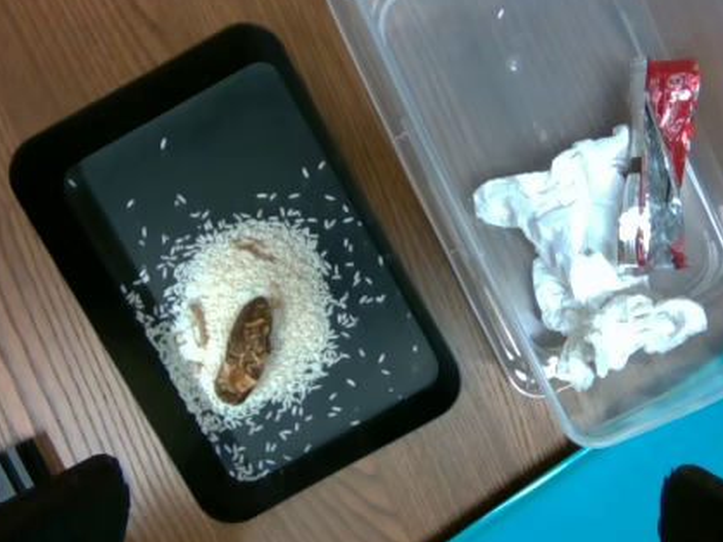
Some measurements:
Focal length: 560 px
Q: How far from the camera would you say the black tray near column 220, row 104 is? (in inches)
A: 14.5
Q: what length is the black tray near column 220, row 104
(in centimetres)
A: 28.2
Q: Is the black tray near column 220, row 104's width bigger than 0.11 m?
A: Yes
